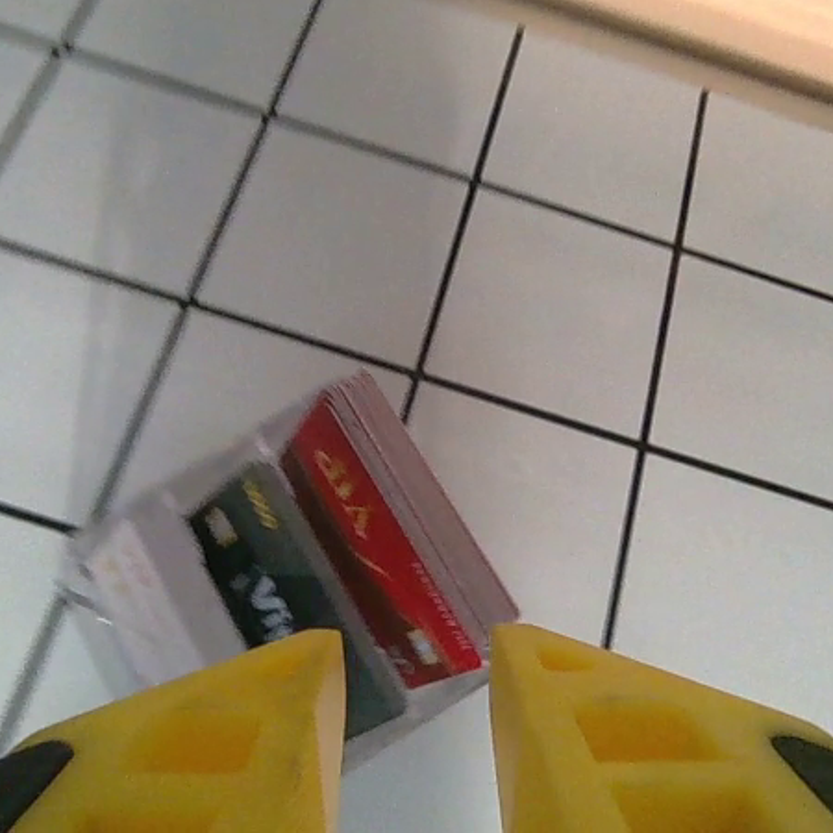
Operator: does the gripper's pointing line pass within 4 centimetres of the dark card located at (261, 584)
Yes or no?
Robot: No
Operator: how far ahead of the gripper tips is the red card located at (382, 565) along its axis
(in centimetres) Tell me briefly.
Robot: 9.9 centimetres more.
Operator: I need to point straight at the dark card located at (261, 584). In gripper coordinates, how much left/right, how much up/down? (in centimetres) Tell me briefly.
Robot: Shift 4.4 centimetres to the left and 7.8 centimetres down.
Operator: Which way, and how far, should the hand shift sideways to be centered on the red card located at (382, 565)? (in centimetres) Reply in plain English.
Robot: 0.7 centimetres to the left to line up with the red card located at (382, 565).
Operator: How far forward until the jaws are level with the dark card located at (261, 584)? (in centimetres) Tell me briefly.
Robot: 10.6 centimetres.
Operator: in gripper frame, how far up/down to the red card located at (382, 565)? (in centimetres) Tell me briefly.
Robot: Shift 6.5 centimetres down.
